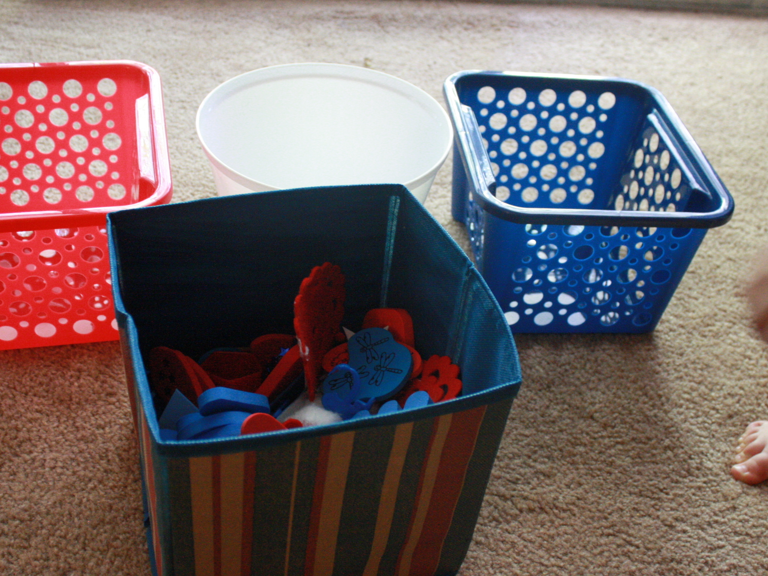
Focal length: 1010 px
[INFO] the blue foam shape at column 379, row 363 measured width: 56 mm
[INFO] the white plastic bowl length estimate: 266 mm
[INFO] the blue foam shape at column 379, row 363 range from camera: 808 mm
[INFO] true length of the red foam shape at column 318, row 319: 108 mm
